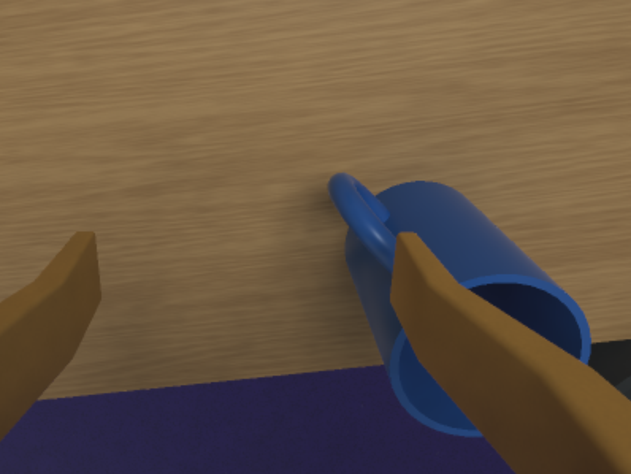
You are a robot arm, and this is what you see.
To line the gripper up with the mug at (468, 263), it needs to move 73mm right.
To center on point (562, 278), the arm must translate right.
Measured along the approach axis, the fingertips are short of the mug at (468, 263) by 14mm.
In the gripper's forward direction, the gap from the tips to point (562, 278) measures 88mm.
